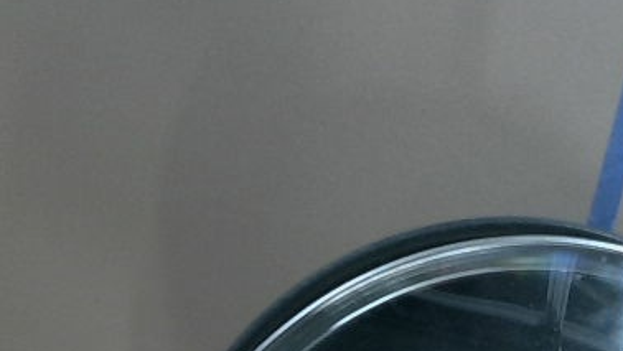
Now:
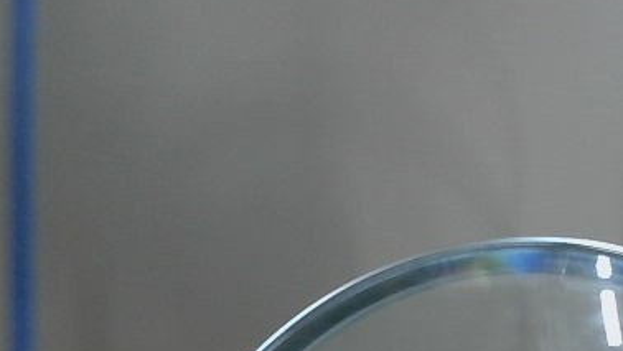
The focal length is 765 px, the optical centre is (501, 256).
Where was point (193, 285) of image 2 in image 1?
out of view
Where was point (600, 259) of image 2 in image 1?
moved
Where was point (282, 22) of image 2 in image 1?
out of view
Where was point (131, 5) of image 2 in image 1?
out of view
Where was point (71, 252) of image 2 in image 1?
out of view
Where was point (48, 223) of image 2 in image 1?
out of view
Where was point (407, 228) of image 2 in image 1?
out of view
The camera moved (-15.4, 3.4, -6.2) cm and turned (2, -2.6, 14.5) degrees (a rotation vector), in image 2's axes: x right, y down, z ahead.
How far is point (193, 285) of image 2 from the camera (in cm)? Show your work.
Match in image 1: out of view, so can't triangulate
Depth ≈ 32.2 cm
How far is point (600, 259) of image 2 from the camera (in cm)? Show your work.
Match in image 1: it moved, so can't triangulate
Depth ≈ 20.1 cm
